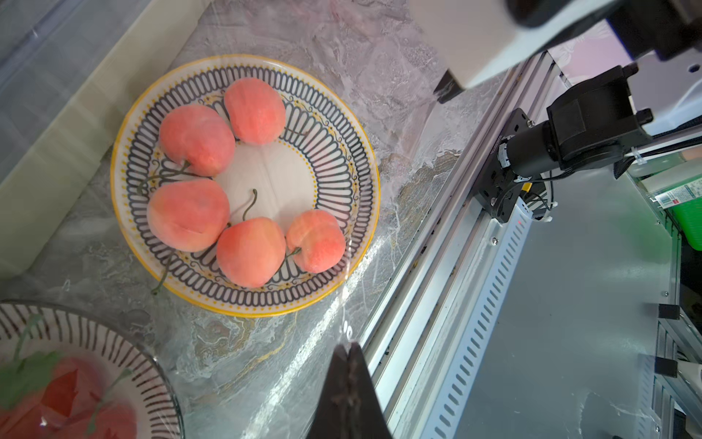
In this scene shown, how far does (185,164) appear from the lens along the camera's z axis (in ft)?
0.60

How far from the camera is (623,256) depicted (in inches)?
19.08

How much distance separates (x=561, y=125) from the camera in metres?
0.29

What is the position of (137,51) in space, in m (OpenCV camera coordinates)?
(-0.157, -0.114, 0.183)

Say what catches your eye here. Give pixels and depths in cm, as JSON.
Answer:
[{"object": "tabletop", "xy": [399, 96], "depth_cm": 32.8}, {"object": "plate", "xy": [333, 152], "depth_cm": 25.8}]

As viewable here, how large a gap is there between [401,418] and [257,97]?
0.31 metres

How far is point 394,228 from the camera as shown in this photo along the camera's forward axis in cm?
28.8

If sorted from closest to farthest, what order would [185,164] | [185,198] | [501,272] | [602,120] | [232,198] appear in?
1. [185,198]
2. [185,164]
3. [232,198]
4. [602,120]
5. [501,272]

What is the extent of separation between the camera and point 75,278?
0.17m

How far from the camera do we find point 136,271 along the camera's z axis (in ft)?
0.61

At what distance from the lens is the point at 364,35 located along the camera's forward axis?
32.2 cm

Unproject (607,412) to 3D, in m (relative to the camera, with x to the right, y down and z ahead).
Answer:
(0.400, 0.284, 0.379)

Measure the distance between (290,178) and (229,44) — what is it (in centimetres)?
14.3

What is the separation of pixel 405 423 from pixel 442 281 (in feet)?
0.48

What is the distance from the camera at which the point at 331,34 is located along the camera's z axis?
30.1 cm

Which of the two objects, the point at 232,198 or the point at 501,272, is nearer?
the point at 232,198

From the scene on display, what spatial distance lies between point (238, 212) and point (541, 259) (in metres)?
0.43

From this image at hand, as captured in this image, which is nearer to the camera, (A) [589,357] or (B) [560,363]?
(B) [560,363]
